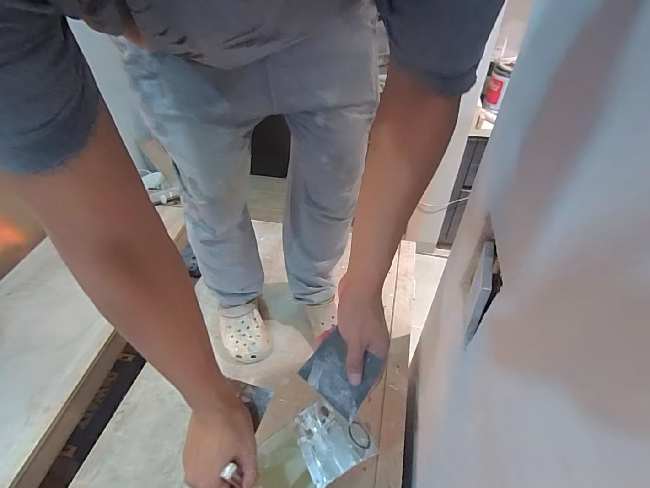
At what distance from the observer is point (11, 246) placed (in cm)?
137.4

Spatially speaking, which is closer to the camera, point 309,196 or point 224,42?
point 224,42

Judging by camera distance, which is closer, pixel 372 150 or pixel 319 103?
pixel 372 150

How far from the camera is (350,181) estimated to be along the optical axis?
613mm

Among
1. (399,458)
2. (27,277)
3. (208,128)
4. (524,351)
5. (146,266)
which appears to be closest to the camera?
(524,351)

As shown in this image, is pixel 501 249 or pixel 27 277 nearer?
pixel 501 249

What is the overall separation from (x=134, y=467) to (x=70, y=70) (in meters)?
0.781

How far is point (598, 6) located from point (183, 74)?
18.40 inches

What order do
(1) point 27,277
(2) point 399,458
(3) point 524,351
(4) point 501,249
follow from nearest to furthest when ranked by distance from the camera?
(3) point 524,351, (4) point 501,249, (2) point 399,458, (1) point 27,277

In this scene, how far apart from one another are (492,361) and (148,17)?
0.439 metres

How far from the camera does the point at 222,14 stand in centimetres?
24.9

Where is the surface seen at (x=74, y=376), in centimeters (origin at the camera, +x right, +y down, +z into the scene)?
(-77.6, 41.2, 102.2)

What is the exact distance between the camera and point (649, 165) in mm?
171

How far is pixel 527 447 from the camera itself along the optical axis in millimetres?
253

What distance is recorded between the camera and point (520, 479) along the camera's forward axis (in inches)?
10.10

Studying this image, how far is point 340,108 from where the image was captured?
53.8 cm

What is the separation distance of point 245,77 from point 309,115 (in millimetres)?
114

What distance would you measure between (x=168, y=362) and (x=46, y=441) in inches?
36.69

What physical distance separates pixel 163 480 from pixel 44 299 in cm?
107.2

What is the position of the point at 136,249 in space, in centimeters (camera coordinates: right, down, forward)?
(-17.5, 0.5, 30.5)

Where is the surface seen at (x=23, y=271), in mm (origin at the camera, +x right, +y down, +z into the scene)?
(-1246, 113, 1369)

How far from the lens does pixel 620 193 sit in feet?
0.621

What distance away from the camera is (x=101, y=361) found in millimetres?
1098
